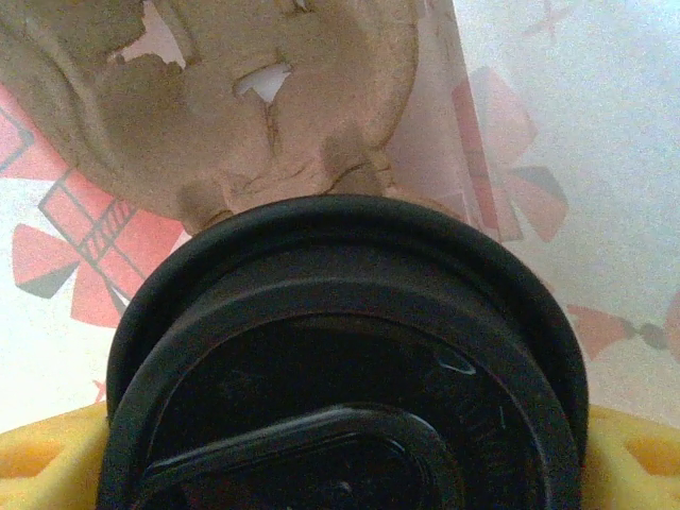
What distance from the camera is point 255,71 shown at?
5.61 inches

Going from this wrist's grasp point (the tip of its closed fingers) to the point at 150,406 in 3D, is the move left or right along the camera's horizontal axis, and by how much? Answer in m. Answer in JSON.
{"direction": "left", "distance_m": 0.030}

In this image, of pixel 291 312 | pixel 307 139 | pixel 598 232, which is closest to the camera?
pixel 291 312

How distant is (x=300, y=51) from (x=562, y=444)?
13.1 cm

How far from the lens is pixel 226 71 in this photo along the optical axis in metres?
0.14

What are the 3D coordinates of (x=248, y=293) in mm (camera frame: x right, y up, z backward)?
(-13, -5, -61)

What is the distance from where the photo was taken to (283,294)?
0.06 m

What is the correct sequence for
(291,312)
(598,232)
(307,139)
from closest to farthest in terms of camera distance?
(291,312), (307,139), (598,232)

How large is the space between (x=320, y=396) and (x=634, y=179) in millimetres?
152

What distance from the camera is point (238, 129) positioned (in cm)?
14.5

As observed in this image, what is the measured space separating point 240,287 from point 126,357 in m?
0.03

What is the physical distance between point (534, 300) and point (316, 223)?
0.134 ft

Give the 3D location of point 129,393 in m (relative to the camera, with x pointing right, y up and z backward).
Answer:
(-0.032, -0.020, -0.063)

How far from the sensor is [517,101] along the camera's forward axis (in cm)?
14.8

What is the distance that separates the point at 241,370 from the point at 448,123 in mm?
123

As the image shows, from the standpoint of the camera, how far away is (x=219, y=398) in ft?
0.22

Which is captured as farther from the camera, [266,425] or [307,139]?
[307,139]

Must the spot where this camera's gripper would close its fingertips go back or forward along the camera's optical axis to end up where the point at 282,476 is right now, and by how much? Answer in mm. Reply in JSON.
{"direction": "back", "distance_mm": 24}

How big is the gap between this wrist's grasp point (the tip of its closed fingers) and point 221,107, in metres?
0.11

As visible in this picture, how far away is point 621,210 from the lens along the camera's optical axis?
15.9cm

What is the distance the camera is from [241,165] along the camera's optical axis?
0.14m

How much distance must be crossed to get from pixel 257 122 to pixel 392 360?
0.11 meters

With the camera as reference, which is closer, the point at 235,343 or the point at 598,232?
the point at 235,343

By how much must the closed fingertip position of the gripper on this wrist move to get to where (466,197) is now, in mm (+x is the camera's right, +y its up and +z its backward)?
(48, 60, -68)

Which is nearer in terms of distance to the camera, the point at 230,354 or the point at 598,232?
the point at 230,354

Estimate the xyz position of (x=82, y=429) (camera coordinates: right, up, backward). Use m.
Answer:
(-0.046, -0.031, -0.074)

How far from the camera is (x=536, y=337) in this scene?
7.6cm
